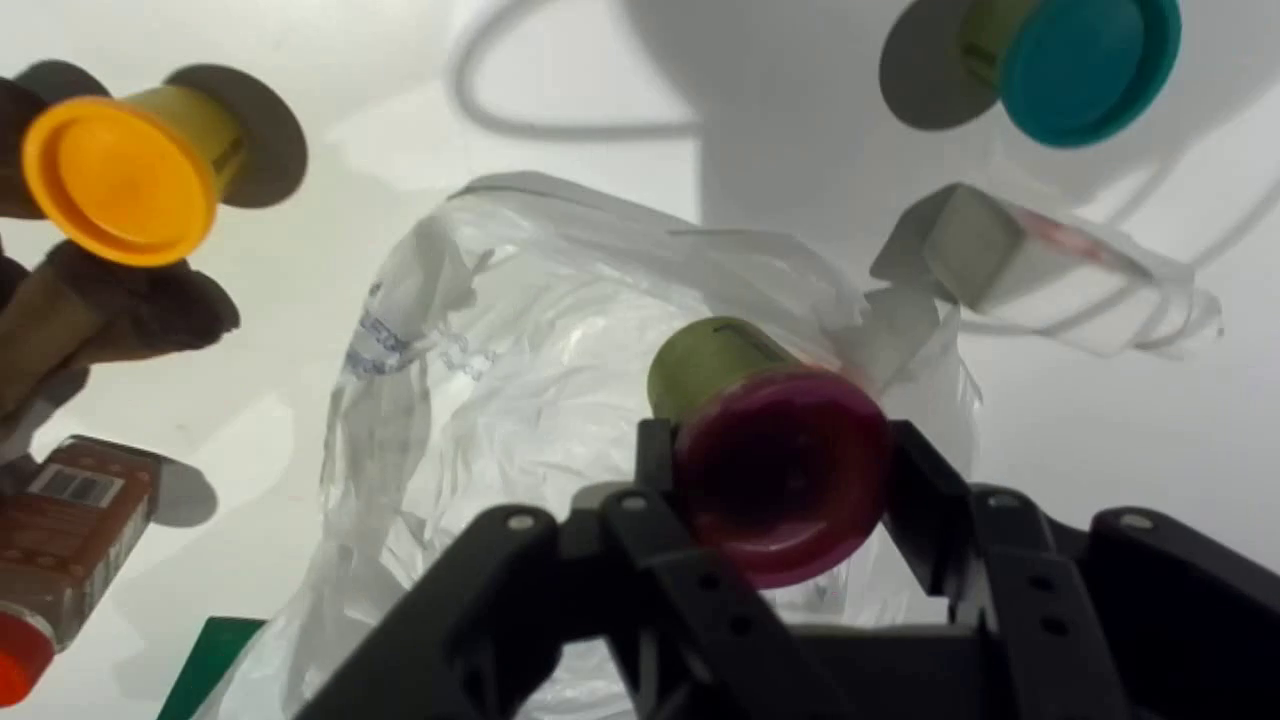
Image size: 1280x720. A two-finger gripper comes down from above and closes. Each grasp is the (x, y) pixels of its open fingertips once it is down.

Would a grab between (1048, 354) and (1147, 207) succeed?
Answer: Yes

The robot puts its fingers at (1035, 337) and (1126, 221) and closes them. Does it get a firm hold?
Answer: Yes

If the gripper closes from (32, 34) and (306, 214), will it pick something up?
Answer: Yes

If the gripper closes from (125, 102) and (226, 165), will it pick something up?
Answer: No

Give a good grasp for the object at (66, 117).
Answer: [[60, 56], [249, 243]]

